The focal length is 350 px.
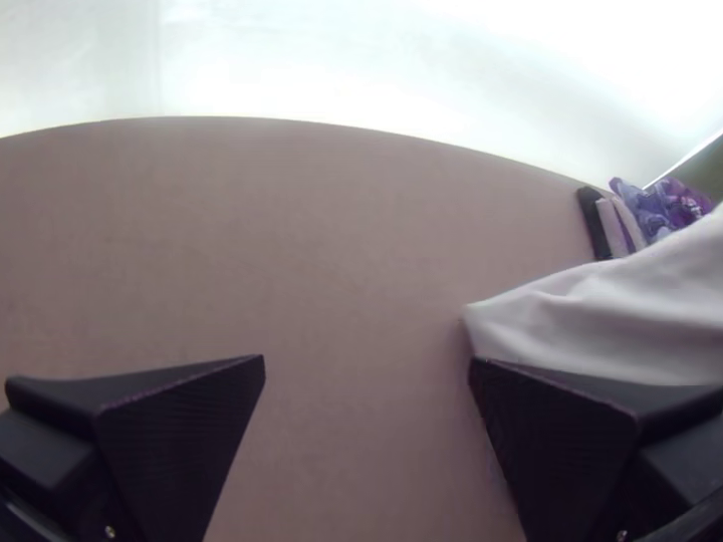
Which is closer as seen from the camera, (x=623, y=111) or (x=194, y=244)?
(x=194, y=244)

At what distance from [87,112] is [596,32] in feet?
2.492

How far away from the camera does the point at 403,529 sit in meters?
0.215

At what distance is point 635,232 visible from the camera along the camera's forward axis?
38.4 cm

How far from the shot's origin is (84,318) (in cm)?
19.6

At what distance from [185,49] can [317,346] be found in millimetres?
380

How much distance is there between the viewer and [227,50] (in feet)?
1.114

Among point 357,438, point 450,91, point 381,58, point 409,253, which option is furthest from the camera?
point 450,91

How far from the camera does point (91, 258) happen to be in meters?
0.213

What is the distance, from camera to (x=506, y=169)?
428 millimetres

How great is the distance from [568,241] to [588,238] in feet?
0.220

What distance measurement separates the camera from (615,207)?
16.46 inches

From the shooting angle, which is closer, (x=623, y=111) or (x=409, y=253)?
(x=409, y=253)

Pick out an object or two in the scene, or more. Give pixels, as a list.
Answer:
- lifted t-shirt [672, 301]

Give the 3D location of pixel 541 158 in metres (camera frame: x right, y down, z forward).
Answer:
(0.371, -0.235, 0.621)

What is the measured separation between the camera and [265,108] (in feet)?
1.426

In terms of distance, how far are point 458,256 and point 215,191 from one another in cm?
23.6

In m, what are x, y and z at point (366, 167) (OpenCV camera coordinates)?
(0.004, -0.105, 0.338)
